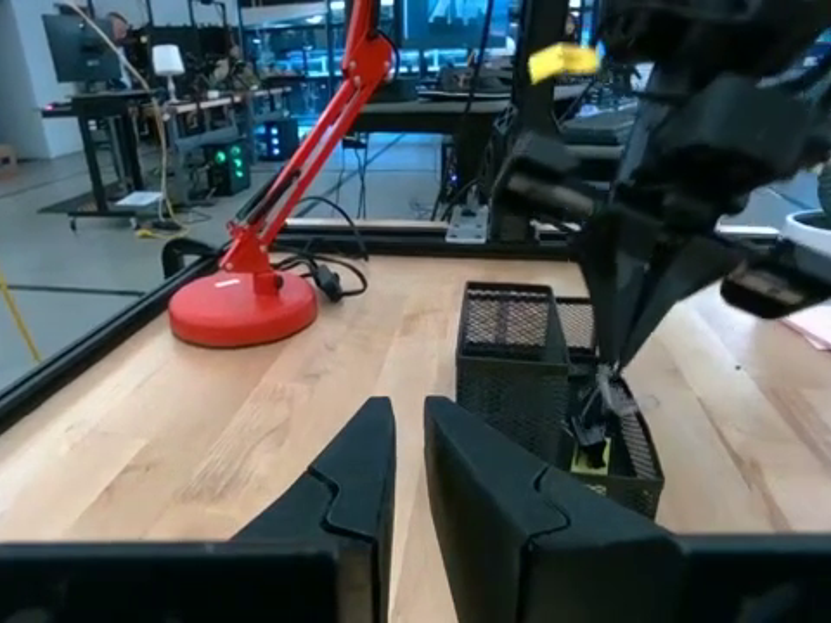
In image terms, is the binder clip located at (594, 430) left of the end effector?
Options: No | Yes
No
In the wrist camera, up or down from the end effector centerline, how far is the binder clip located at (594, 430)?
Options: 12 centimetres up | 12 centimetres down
12 centimetres down
